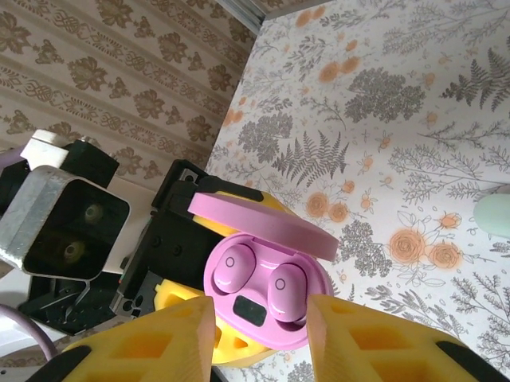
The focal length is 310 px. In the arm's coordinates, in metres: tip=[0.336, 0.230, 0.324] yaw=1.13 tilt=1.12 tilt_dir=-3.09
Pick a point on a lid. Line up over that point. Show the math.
Lid: pixel (263, 219)
Spot straight below the gripper: (492, 333)
Error right in the picture ≈ 0.007 m, after correcting for the viewing angle (in raw pixels, the point is left of the landing spot)
Error up in the picture ≈ 0.025 m
Picture right, in the arm's axes = (cos(yaw), sin(yaw)) = (cos(1.13), sin(1.13)) = (0.427, 0.904)
Picture up, in the arm's axes = (-sin(yaw), cos(yaw)) = (-0.904, 0.427)
Move = error right × picture right + error up × picture up = 0.007 × (0.427, 0.904) + 0.025 × (-0.904, 0.427) = (-0.020, 0.017) m
Target = tip + move = (0.336, 0.230) + (-0.020, 0.017) = (0.316, 0.247) m
Distance to move = √((-0.020)² + 0.017²) = 0.026 m
Lined up to begin with (within 0.02 m)? 0.026 ≥ 0.02, so no
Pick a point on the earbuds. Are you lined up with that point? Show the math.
Earbuds: pixel (236, 267)
Spot straight below the gripper: (492, 333)
Error right in the picture ≈ -0.030 m
Error up in the picture ≈ 0.020 m
Picture right, in the arm's axes = (cos(yaw), sin(yaw)) = (cos(1.13), sin(1.13)) = (0.427, 0.904)
Picture up, in the arm's axes = (-sin(yaw), cos(yaw)) = (-0.904, 0.427)
Move = error right × picture right + error up × picture up = -0.030 × (0.427, 0.904) + 0.020 × (-0.904, 0.427) = (-0.031, -0.019) m
Target = tip + move = (0.336, 0.230) + (-0.031, -0.019) = (0.305, 0.211) m
Distance to move = √((-0.031)² + (-0.019)²) = 0.036 m
Lined up (within 0.02 m)? 0.036 ≥ 0.02, so no
